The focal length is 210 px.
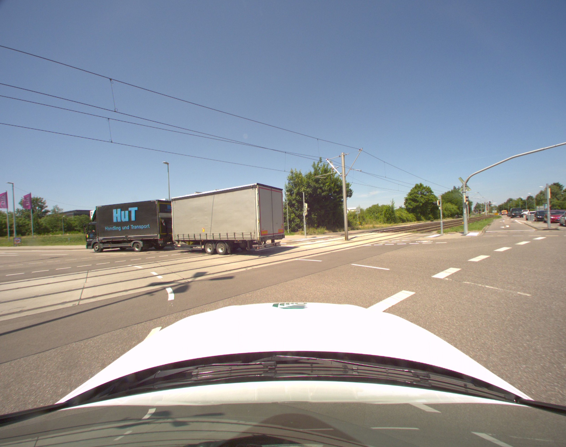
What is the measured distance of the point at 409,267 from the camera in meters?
6.60

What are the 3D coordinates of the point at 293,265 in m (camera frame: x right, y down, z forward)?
(0.25, 1.64, 8.02)

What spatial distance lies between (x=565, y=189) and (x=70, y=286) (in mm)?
121715

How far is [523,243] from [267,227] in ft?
40.7

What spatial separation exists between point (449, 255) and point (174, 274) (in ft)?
33.8

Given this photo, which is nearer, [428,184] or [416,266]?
[416,266]

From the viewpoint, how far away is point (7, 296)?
5.88 meters

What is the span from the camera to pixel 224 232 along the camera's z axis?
11926 millimetres

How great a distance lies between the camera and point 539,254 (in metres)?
7.36

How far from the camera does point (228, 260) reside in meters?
10.2

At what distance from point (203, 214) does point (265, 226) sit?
4.55 m

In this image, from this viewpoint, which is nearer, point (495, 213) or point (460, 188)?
point (460, 188)

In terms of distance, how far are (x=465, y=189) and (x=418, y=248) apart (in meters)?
11.6

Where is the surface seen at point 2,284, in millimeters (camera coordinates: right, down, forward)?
(-10059, 2169, 7494)

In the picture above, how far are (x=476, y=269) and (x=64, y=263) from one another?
1830 cm

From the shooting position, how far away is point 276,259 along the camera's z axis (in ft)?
32.9

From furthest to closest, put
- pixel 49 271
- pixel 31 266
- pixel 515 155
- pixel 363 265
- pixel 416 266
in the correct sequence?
pixel 515 155
pixel 31 266
pixel 49 271
pixel 363 265
pixel 416 266

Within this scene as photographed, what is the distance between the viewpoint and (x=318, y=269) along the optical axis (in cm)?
708

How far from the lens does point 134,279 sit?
23.6 ft

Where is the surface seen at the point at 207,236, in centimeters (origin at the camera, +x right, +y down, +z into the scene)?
(-478, 87, 1269)

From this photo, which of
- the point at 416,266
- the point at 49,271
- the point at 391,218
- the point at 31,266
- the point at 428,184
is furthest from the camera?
the point at 428,184

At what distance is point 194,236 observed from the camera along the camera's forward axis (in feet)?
43.4

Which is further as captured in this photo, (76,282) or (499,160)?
(499,160)
